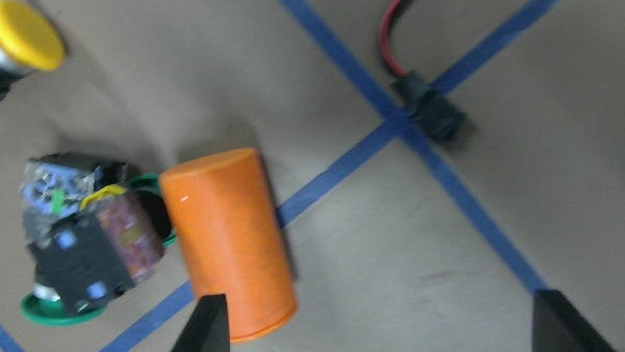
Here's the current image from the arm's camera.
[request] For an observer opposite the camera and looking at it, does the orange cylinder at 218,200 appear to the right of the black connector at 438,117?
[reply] yes
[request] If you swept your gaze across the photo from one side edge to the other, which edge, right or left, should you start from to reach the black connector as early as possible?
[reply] right
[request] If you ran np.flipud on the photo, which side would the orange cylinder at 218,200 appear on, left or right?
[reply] left
